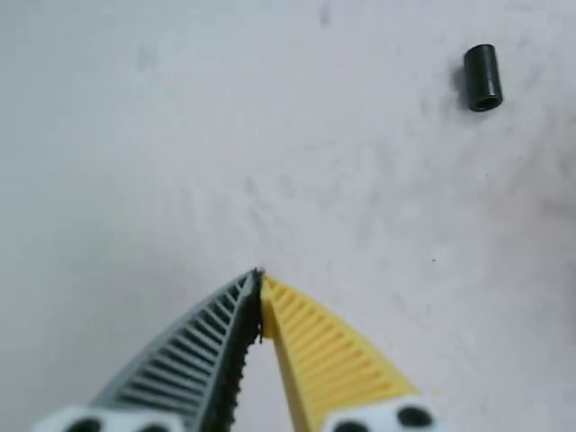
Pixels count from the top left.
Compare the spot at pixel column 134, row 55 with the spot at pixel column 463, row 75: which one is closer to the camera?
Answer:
Looking at the spot at pixel column 134, row 55 and the spot at pixel column 463, row 75, what sits nearer the lens is the spot at pixel column 463, row 75.
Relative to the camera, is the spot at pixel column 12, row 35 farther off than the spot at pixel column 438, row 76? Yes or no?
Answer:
yes
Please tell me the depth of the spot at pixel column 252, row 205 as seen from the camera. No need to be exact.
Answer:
The z-distance from the camera to the spot at pixel column 252, row 205 is 0.27m.
